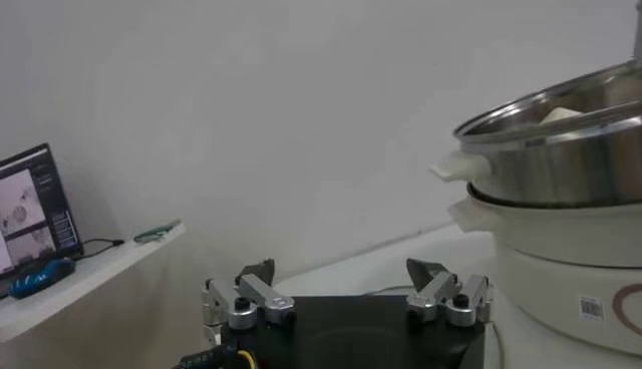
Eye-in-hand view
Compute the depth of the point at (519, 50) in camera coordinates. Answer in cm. 62.5 centimetres
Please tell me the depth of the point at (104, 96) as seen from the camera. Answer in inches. 27.9 inches
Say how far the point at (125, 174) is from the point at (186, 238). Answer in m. 0.196 metres
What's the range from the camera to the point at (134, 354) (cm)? 84.0 centimetres
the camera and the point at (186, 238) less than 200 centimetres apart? yes
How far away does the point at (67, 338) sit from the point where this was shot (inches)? 33.4 inches
